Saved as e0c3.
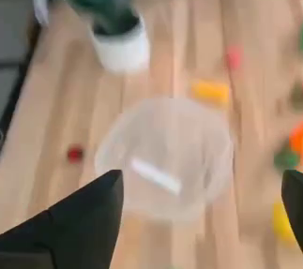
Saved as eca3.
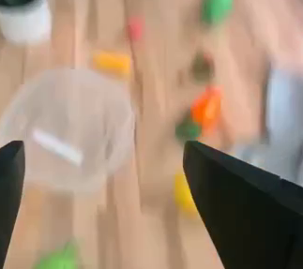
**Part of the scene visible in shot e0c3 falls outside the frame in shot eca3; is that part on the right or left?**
left

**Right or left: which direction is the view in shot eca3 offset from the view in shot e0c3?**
right

